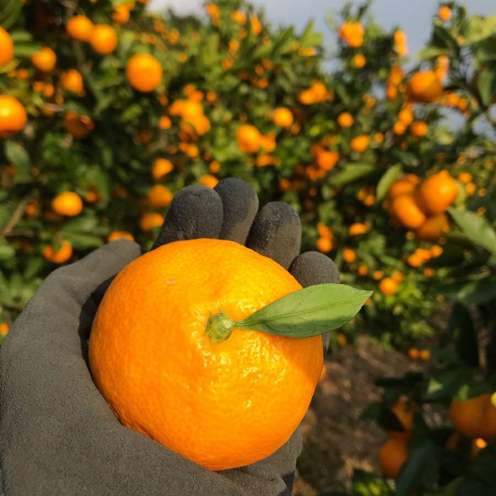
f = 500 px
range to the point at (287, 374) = 42.3 centimetres.
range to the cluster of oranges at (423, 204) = 81.9 centimetres.
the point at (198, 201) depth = 55.3 centimetres.
